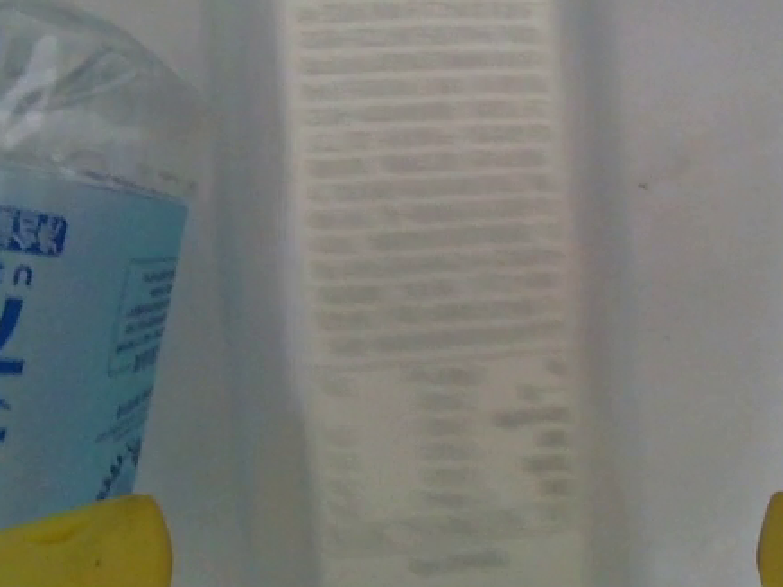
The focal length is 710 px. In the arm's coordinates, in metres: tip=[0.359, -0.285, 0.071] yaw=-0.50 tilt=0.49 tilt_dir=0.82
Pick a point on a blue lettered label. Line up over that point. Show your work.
Blue lettered label: pixel (26, 279)
Where the gripper would land: (463, 530)
Error right in the image ≈ -0.051 m
Error up in the image ≈ 0.033 m
Image right, in the arm's axes = (cos(yaw), sin(yaw)) = (cos(-0.50), sin(-0.50)) = (0.878, -0.479)
Image up, in the arm's axes = (-sin(yaw), cos(yaw)) = (0.479, 0.878)
Move = error right * image right + error up * image up = -0.051 * (0.878, -0.479) + 0.033 * (0.479, 0.878) = (-0.029, 0.053) m
Goal = tip + move = (0.359, -0.285) + (-0.029, 0.053) = (0.330, -0.232) m
Length of the move = sqrt((-0.029)^2 + 0.053^2) = 0.060 m
Lined up before the move (within 0.02 m)? 0.060 >= 0.02, so no
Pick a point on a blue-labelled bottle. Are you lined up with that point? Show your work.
Blue-labelled bottle: pixel (38, 139)
Where the gripper would land: (463, 530)
Error right in the image ≈ -0.049 m
Error up in the image ≈ 0.051 m
Image right, in the arm's axes = (cos(yaw), sin(yaw)) = (cos(-0.50), sin(-0.50)) = (0.878, -0.479)
Image up, in the arm's axes = (-sin(yaw), cos(yaw)) = (0.479, 0.878)
Move = error right * image right + error up * image up = -0.049 * (0.878, -0.479) + 0.051 * (0.479, 0.878) = (-0.019, 0.068) m
Goal = tip + move = (0.359, -0.285) + (-0.019, 0.068) = (0.340, -0.217) m
Length of the move = sqrt((-0.019)^2 + 0.068^2) = 0.071 m
Lined up (within 0.02 m)? 0.071 >= 0.02, so no
